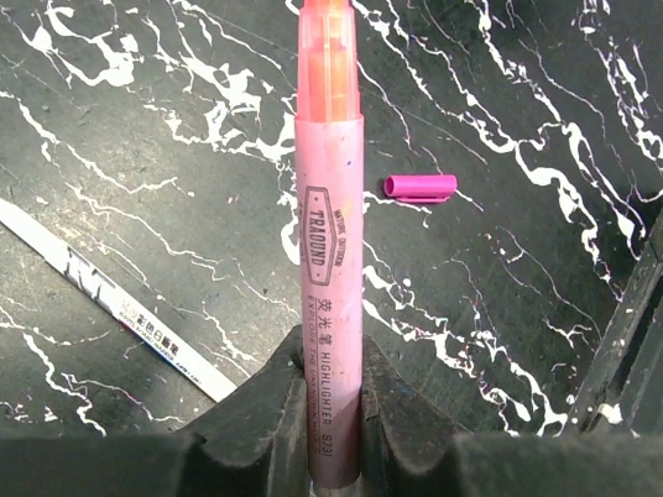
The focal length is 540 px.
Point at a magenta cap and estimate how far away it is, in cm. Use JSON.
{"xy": [408, 188], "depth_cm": 28.3}
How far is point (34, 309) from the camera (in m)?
0.204
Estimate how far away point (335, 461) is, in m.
0.106
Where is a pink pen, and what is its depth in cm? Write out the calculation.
Position in the image: (328, 120)
Opposite edges: (299, 238), (361, 238)
Size in the image = 361 - 299 = 62 px
Physical size: about 1.0 cm
Distance = focal length * physical size / size in the image = 540 * 1.0 / 62 = 8.7 cm
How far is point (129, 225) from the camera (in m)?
0.224
